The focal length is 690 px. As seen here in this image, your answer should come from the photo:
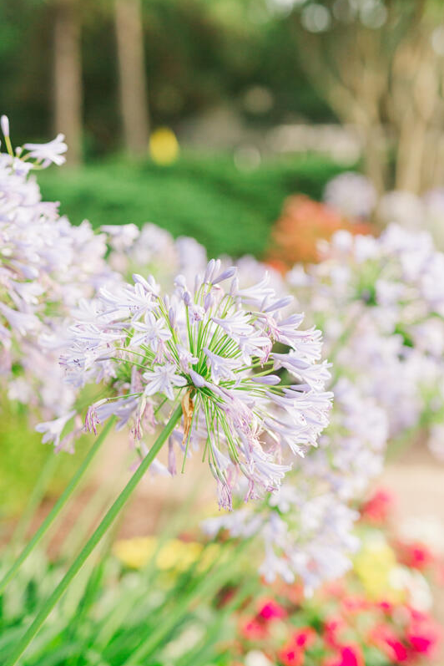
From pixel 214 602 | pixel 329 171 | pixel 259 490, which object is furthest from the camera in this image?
pixel 329 171

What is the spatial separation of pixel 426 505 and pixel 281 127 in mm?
28609

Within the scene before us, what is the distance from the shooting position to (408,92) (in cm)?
1024

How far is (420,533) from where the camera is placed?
402 centimetres

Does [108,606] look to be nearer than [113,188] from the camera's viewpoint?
Yes

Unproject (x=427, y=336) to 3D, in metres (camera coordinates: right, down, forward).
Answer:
(0.51, 0.01, 1.70)

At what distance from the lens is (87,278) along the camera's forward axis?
56.8 inches

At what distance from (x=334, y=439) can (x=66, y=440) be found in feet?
2.19

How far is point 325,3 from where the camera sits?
999 cm

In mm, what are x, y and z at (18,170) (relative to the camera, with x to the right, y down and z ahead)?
(-376, -301, 1297)

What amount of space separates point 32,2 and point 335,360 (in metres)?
18.8

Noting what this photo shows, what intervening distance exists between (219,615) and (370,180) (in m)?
9.72

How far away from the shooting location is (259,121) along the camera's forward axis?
31.3 m

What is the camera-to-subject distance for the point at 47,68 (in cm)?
2524

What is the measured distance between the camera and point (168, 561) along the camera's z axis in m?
3.41

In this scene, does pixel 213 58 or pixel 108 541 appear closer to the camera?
pixel 108 541

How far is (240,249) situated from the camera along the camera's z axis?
10.9 meters

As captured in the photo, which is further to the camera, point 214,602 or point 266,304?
point 214,602

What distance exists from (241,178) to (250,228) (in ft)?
6.64

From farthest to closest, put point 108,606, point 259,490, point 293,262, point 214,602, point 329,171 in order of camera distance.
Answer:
point 329,171 > point 293,262 > point 214,602 > point 108,606 > point 259,490

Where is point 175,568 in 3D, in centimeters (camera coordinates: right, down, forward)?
(-14, 73, 217)

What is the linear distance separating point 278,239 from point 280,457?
844 cm

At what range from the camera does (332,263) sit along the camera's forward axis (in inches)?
71.0
